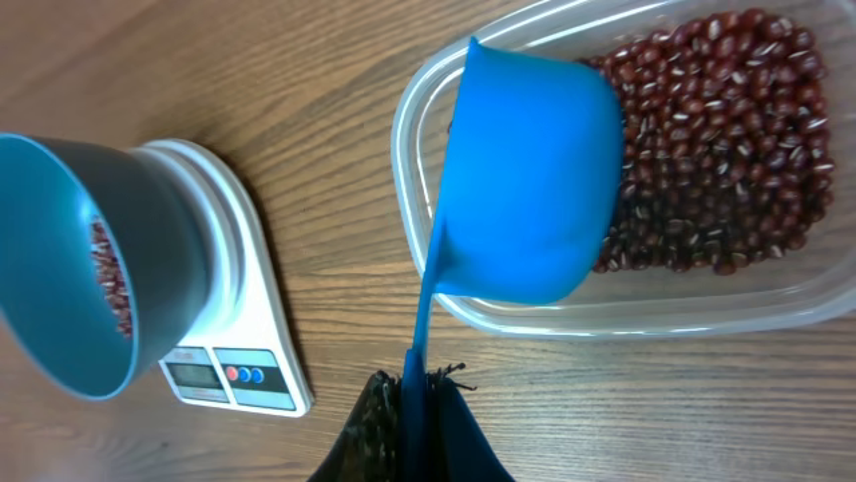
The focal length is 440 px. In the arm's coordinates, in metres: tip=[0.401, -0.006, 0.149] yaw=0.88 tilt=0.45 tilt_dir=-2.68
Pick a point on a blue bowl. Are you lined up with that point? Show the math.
Blue bowl: pixel (99, 366)
Going straight down, the gripper lands at: (542, 238)
Error right in the image ≈ -0.284 m
Error up in the image ≈ -0.105 m
Image right, in the arm's axes = (cos(yaw), sin(yaw)) = (cos(0.88), sin(0.88)) = (0.637, 0.771)
Image up, in the arm's axes = (-sin(yaw), cos(yaw)) = (-0.771, 0.637)
Move = error right × image right + error up × image up = -0.284 × (0.637, 0.771) + (-0.105) × (-0.771, 0.637) = (-0.100, -0.286) m
Goal = tip + move = (0.401, -0.006) + (-0.100, -0.286) = (0.301, -0.292) m
Length of the move = √((-0.100)² + (-0.286)²) = 0.303 m
Lined up (within 0.02 m)? 0.303 ≥ 0.02, so no
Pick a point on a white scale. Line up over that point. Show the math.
White scale: pixel (230, 367)
Going straight down, the gripper lands at: (542, 238)
Error right in the image ≈ -0.230 m
Error up in the image ≈ -0.127 m
Image right, in the arm's axes = (cos(yaw), sin(yaw)) = (cos(0.88), sin(0.88)) = (0.637, 0.771)
Image up, in the arm's axes = (-sin(yaw), cos(yaw)) = (-0.771, 0.637)
Move = error right × image right + error up × image up = -0.230 × (0.637, 0.771) + (-0.127) × (-0.771, 0.637) = (-0.049, -0.258) m
Goal = tip + move = (0.401, -0.006) + (-0.049, -0.258) = (0.352, -0.264) m
Length of the move = √((-0.049)² + (-0.258)²) = 0.263 m
Lined up before moving (within 0.02 m)? 0.263 ≥ 0.02, so no
